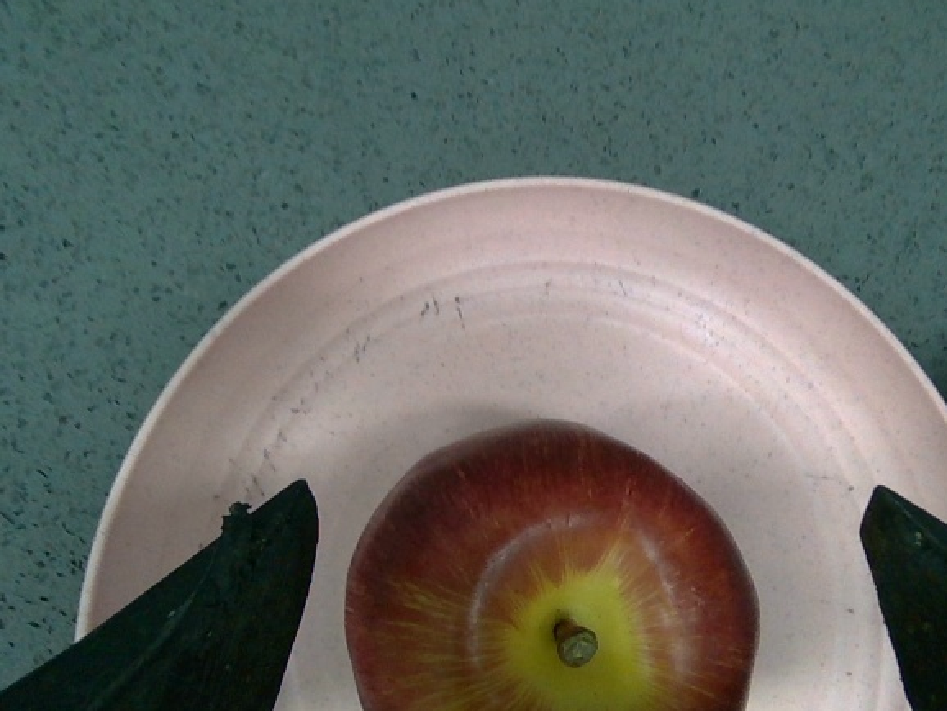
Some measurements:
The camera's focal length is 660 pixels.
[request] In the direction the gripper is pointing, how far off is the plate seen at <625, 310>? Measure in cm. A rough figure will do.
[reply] 11 centimeters
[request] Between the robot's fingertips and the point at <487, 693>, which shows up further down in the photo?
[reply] the point at <487, 693>
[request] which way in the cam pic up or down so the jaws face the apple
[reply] down
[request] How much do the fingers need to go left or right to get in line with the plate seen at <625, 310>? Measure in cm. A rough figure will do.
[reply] right: 2 centimeters
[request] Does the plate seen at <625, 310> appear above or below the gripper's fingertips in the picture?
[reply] above
